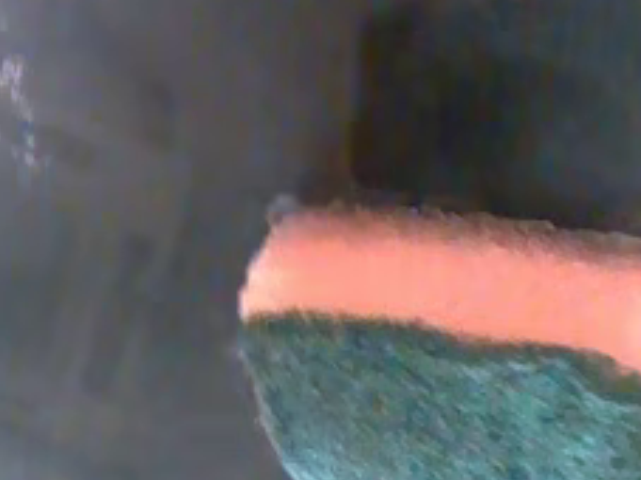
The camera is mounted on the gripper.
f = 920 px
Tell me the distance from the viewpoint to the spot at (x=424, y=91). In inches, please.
It's roughly 4.3 in from the lens.
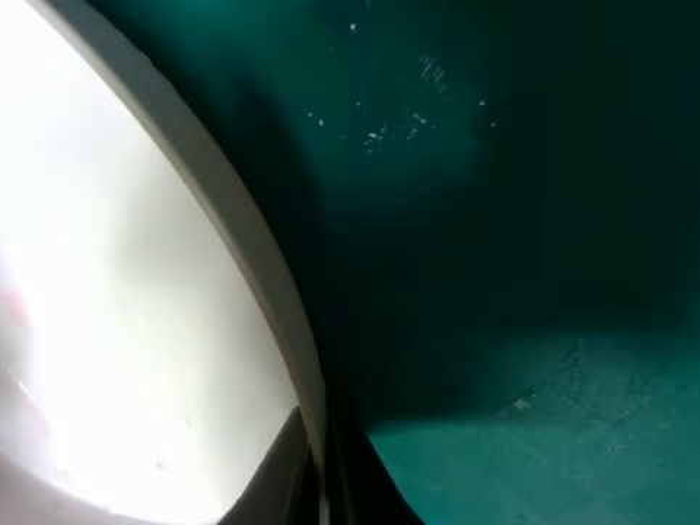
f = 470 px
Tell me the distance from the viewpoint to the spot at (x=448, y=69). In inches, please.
It's roughly 2.5 in from the lens.
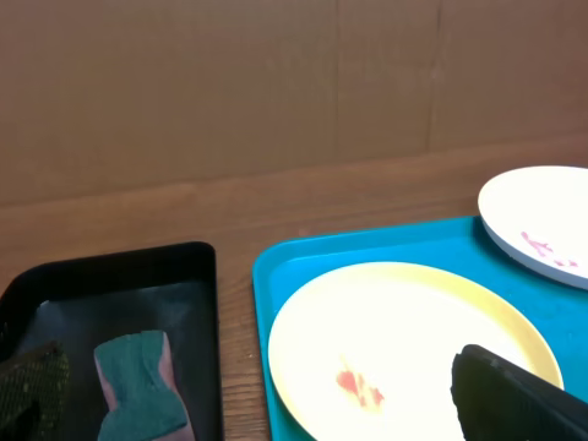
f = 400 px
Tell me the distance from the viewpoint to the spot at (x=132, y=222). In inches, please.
It's roughly 19.9 in from the lens.
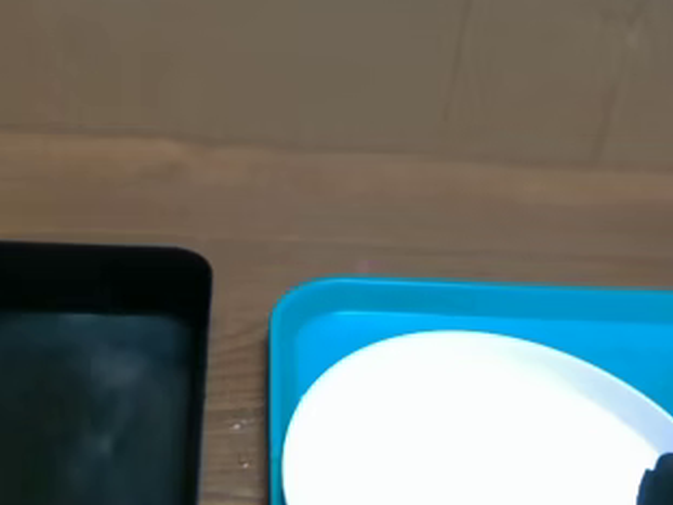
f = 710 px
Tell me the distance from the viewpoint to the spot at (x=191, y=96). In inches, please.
It's roughly 23.4 in from the lens.
